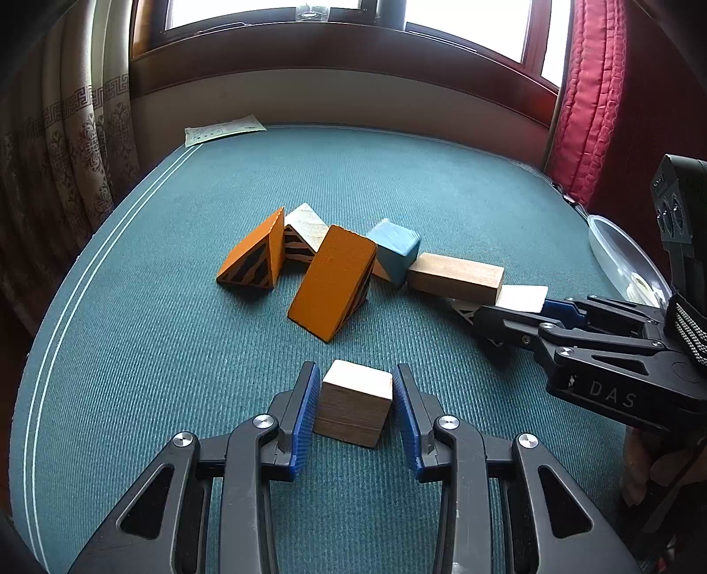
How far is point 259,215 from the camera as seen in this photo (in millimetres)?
218

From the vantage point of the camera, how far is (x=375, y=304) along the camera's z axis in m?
0.168

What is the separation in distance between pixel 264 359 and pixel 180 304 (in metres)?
0.071

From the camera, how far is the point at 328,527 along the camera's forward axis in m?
0.084

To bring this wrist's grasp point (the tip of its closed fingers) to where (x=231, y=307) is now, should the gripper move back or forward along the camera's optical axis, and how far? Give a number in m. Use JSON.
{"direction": "forward", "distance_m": 0.022}

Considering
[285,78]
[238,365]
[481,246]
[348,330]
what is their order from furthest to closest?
[285,78] > [481,246] > [348,330] > [238,365]

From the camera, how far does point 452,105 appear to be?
1.543 feet

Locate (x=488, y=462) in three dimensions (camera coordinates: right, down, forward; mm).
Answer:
(40, 48, 63)

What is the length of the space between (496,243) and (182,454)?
28.1 centimetres

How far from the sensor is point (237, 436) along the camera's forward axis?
0.068 metres

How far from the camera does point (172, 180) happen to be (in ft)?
0.843

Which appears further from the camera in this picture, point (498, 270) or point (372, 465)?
point (498, 270)

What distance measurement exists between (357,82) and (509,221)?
0.424 meters

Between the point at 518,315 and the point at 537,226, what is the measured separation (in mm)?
241

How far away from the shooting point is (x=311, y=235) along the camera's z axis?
176mm

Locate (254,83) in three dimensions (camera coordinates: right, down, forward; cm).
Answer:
(-20.5, -44.4, 40.1)

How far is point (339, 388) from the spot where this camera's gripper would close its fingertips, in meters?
0.024

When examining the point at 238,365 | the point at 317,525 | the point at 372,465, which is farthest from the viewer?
the point at 238,365

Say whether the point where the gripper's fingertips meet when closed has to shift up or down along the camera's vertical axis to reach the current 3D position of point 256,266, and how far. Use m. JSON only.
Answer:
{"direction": "up", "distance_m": 0.054}

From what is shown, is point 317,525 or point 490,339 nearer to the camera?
point 317,525

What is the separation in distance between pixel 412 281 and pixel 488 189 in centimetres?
26.7

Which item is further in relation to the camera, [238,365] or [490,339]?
[490,339]

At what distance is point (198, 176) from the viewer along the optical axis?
265 mm

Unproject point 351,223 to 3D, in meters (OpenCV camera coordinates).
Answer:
(-0.002, -0.064, 0.224)

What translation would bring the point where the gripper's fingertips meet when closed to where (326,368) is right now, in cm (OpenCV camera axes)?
(-1.4, 0.1, 0.5)

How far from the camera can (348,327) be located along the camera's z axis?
0.154 metres

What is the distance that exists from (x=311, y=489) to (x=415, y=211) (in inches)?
9.59
